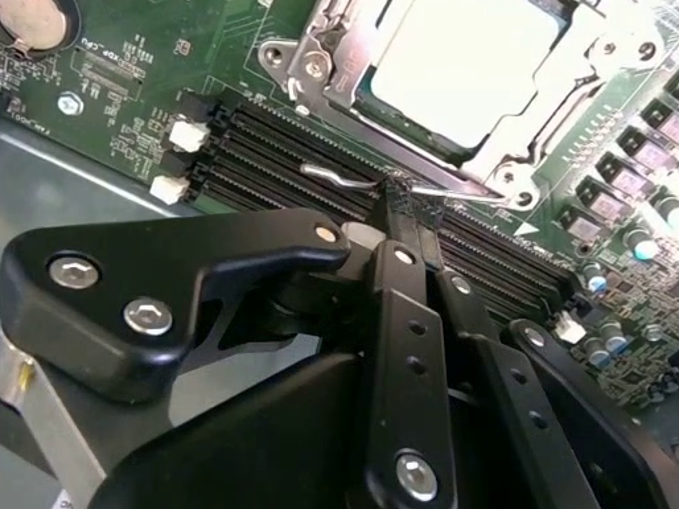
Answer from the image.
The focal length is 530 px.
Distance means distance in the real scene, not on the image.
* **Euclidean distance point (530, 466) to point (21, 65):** 0.18 m
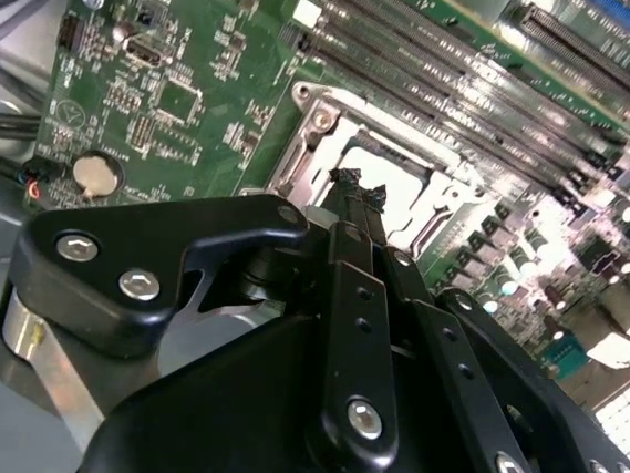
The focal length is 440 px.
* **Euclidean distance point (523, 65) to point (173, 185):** 0.16 m
